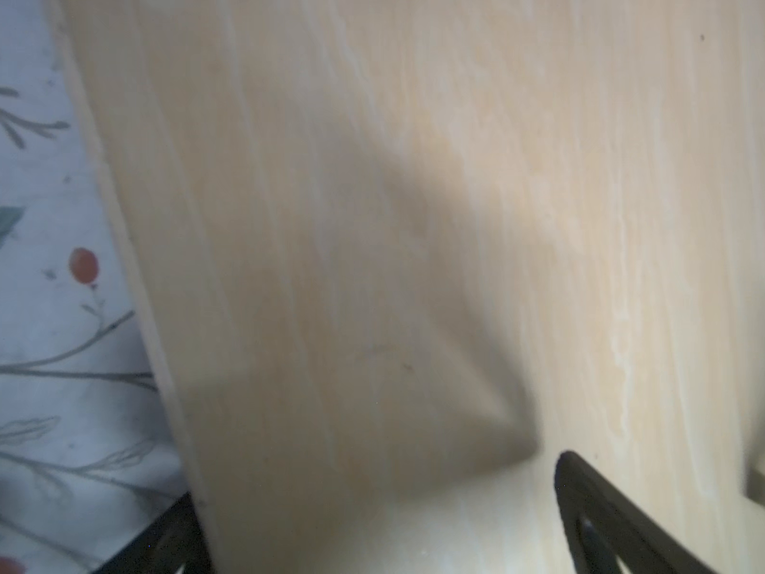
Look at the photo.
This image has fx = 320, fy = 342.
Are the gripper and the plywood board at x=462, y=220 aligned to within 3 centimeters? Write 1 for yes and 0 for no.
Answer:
0
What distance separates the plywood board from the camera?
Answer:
9.5 centimeters
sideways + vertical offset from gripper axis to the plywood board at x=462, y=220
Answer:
right by 1.8 centimeters, up by 6.1 centimeters
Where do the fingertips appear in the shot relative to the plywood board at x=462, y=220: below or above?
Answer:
below
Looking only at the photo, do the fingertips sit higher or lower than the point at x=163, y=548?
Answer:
higher
